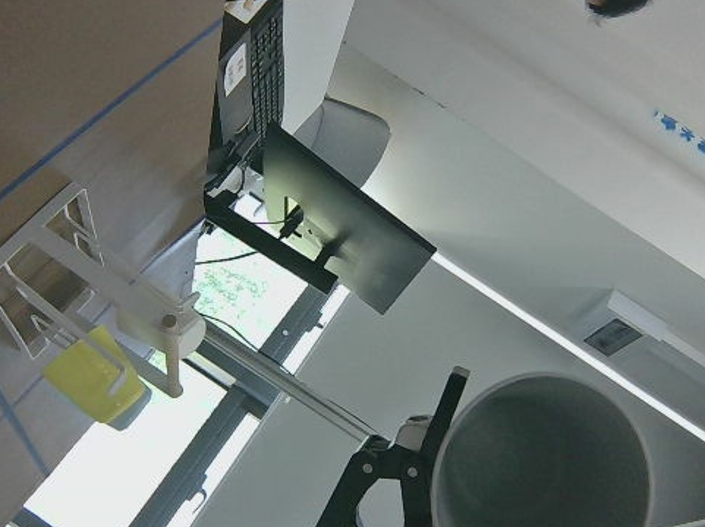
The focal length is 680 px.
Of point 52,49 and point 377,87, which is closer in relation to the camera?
point 52,49

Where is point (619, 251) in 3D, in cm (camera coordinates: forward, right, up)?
(239.0, 94.5, 4.4)

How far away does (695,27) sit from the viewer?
2387 millimetres

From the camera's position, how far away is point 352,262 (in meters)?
1.25

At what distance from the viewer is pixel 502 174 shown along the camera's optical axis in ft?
7.96

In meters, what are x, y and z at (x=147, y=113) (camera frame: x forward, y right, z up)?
(0.733, -0.218, 0.160)

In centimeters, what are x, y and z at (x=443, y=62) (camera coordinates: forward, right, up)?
(241.9, 32.3, 71.7)

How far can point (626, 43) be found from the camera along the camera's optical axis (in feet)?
8.42

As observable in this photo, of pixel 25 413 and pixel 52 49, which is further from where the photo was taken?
pixel 25 413

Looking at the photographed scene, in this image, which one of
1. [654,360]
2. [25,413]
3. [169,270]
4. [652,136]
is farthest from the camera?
[654,360]

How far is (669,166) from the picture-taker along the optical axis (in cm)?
242.8

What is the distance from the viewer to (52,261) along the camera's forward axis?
735mm

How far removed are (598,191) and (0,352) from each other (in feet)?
6.64

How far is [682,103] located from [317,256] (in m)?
2.00

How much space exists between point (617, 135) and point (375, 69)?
903 millimetres

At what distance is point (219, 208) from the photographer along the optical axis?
1235 mm

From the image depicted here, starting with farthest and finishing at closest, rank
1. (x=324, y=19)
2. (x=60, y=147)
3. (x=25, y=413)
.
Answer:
(x=324, y=19) → (x=25, y=413) → (x=60, y=147)

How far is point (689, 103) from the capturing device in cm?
259.8

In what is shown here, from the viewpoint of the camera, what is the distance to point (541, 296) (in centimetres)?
282.0

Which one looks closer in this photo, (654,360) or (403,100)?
(403,100)

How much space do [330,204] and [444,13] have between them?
168.2 cm

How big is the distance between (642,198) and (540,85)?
0.55 meters

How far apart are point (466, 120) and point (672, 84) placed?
889 millimetres
